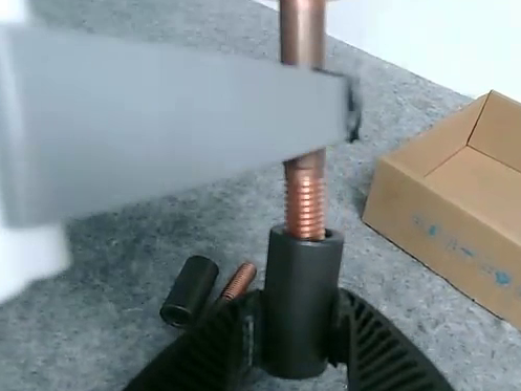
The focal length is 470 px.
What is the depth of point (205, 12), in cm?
53.0
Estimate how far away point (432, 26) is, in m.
0.46
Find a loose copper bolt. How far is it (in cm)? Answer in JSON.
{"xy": [237, 280], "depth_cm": 24.6}
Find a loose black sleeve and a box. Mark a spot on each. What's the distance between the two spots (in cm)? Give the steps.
Loose black sleeve: at (189, 288), depth ≈ 22.9 cm
Box: at (498, 237), depth ≈ 24.0 cm
Offset across the image ≈ 15.6 cm
Depth offset = 24.0 - 22.9 = 1.1 cm
Straight-line distance = √(offset across the image² + depth offset²) = √(15.6² + 1.1²) = 15.6 cm
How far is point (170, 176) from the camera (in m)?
0.07
